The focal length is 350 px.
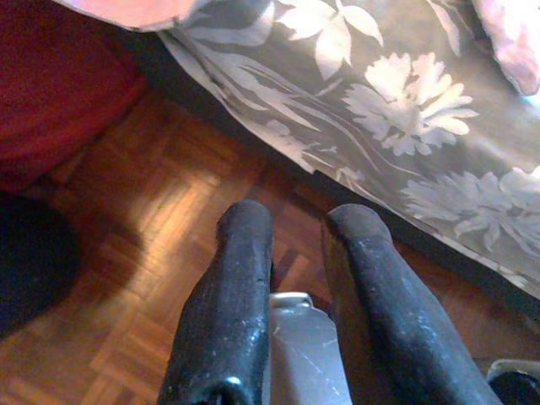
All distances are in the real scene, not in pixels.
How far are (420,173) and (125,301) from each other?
1.802 ft

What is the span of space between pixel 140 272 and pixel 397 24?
22.50 inches

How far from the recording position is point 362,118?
0.318 metres

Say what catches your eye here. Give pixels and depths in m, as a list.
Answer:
- parquet floor (143, 278): 0.632 m

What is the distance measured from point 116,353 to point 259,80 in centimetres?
55.6

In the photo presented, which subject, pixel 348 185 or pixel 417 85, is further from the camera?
pixel 348 185

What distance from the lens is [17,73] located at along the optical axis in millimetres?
415

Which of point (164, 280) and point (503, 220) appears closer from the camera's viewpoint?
point (503, 220)

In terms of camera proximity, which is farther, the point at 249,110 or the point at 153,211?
the point at 153,211

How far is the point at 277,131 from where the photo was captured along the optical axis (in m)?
0.426

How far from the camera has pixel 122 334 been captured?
2.042 ft

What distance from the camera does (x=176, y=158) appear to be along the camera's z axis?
65.0 cm

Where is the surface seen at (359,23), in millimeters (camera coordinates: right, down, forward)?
(71, -140, 265)

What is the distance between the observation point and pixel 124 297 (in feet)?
2.056

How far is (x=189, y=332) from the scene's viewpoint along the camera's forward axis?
2.28 inches

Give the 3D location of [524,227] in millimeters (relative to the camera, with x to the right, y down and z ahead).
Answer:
(258, 27, 340)

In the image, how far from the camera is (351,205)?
0.093 m

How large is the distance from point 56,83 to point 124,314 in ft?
1.327
